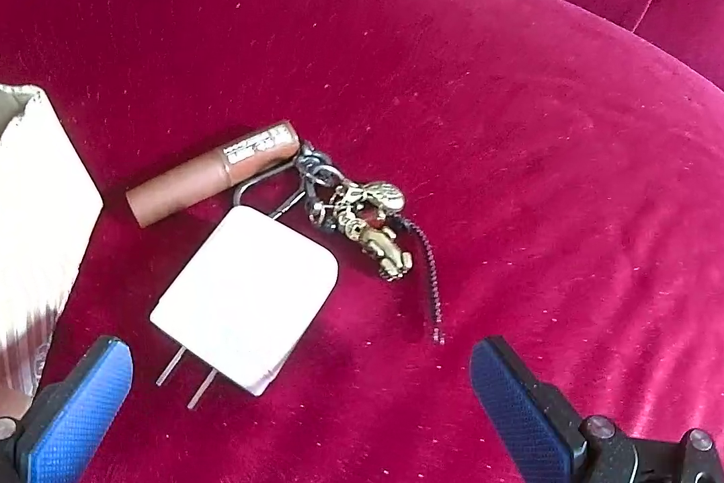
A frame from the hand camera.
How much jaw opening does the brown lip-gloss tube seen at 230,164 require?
1.6 cm
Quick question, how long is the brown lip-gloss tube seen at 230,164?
7.2 cm
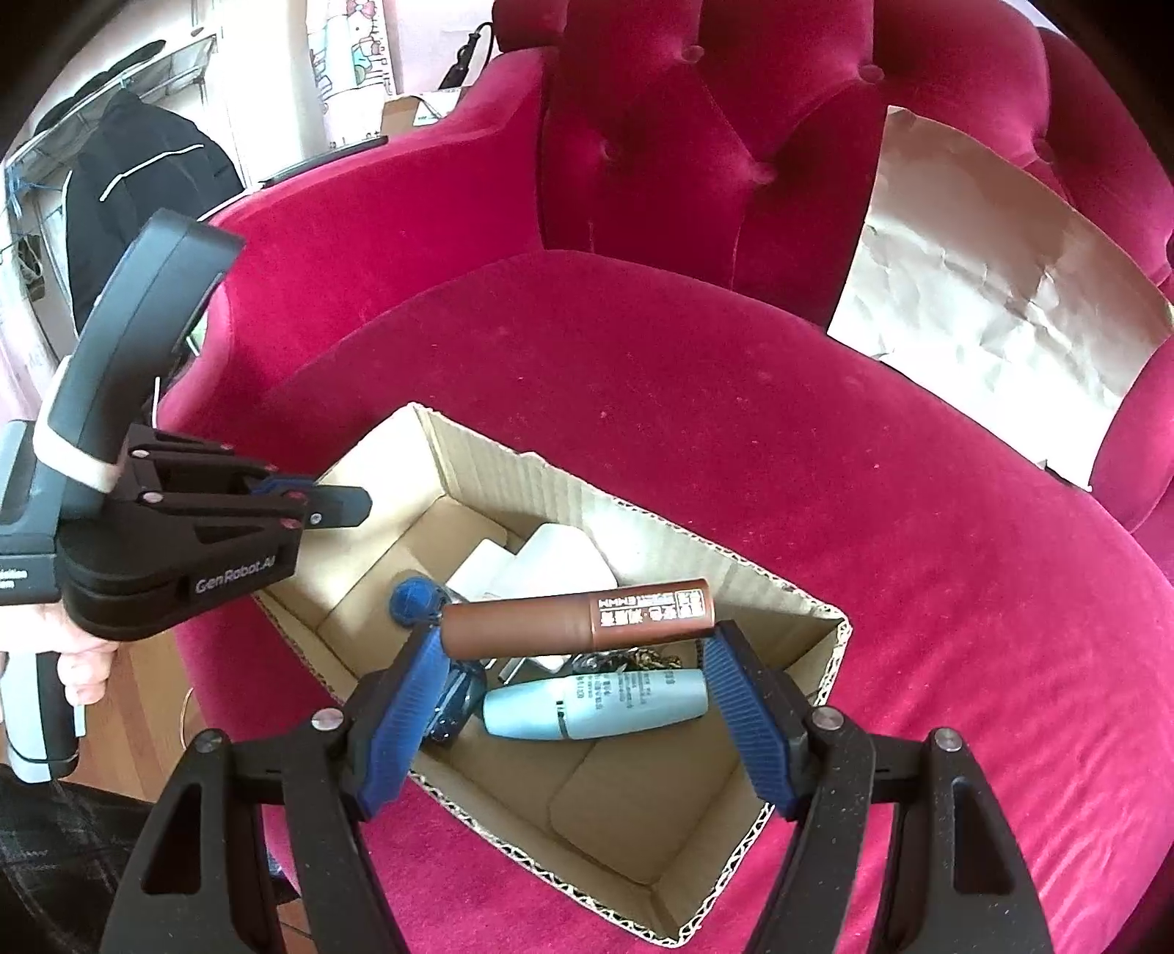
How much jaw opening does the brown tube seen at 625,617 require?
1.4 cm
